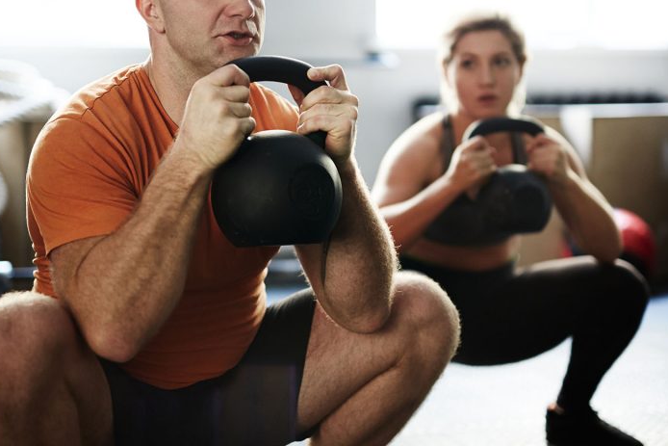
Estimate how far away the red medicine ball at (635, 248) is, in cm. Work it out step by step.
Endpoints: (633, 212), (644, 276)
Physical size ≈ 27.5 cm
Apparent size = √((644 - 633)² + (276 - 212)²) = 65 px
Focal length ≈ 880 px
Depth = focal length × physical size / apparent size = 880 × 27.5 / 65 = 372.3 cm
